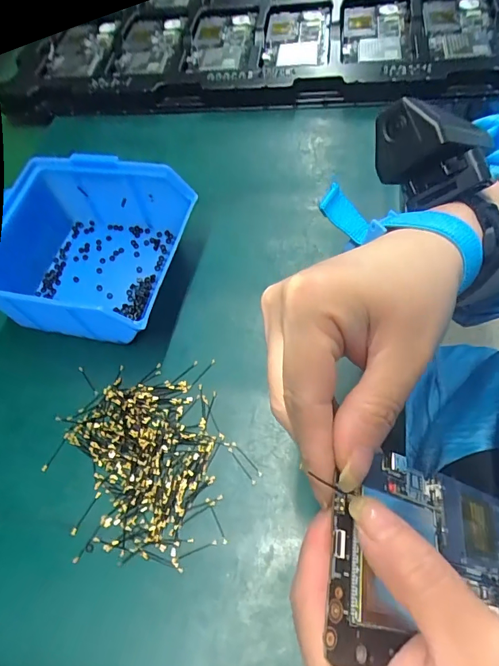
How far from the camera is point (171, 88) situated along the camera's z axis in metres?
0.44

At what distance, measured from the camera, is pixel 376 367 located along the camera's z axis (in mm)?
148

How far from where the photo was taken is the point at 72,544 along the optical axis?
25.1 cm

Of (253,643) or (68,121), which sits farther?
(68,121)

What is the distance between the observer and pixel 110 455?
0.27 m

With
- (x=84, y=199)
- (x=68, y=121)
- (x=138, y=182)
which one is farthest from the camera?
(x=68, y=121)

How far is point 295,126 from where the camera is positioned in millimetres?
414

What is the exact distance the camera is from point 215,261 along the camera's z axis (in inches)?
13.74

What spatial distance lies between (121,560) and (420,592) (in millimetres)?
183

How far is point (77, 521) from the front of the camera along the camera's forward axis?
0.26m

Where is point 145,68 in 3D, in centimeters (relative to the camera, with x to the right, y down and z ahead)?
(-11.5, -29.2, 46.6)

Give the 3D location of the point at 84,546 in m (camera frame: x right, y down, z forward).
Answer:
(-0.098, 0.126, 0.250)

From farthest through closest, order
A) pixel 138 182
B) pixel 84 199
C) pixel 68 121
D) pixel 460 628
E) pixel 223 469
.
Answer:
pixel 68 121 > pixel 84 199 > pixel 138 182 > pixel 223 469 > pixel 460 628

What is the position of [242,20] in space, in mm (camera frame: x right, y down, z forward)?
(-8, -364, 492)

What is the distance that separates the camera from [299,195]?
365 millimetres

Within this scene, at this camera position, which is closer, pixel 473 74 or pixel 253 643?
pixel 253 643

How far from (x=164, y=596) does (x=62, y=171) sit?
0.997 feet

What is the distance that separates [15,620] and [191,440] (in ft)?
0.45

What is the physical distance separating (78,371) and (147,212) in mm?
139

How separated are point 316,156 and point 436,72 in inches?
5.64

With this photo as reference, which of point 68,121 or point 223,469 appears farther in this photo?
point 68,121

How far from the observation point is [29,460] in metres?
0.28

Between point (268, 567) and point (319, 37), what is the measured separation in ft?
1.69
